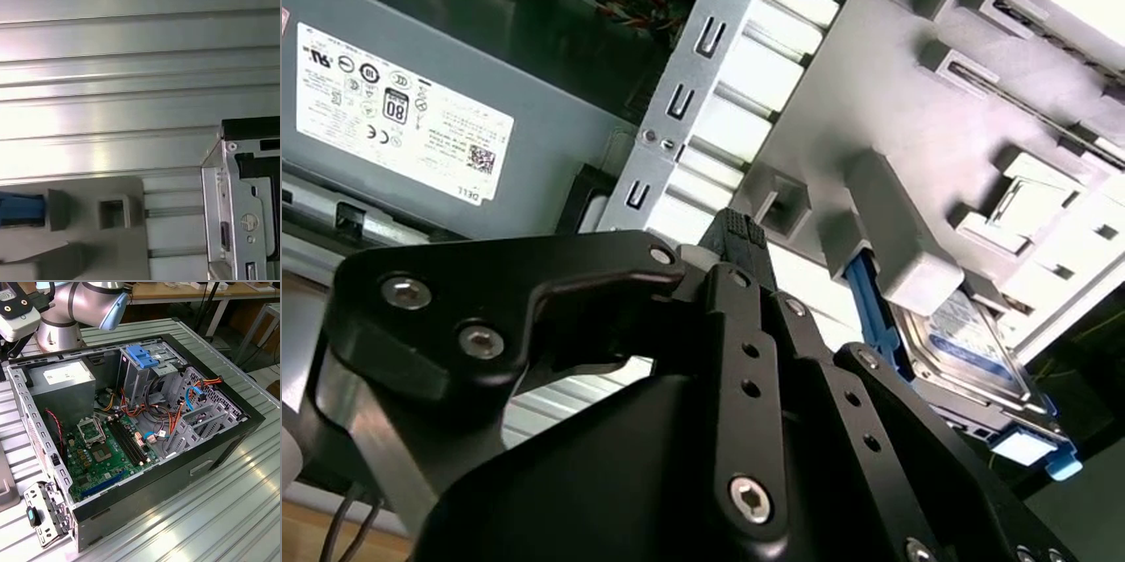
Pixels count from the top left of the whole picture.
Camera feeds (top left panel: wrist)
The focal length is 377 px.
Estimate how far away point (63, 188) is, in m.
0.366
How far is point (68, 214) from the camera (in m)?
0.363
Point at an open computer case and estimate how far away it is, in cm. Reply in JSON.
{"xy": [248, 235], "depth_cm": 20.0}
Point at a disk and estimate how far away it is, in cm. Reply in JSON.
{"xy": [0, 209], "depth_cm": 24.5}
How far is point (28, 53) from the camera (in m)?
0.377
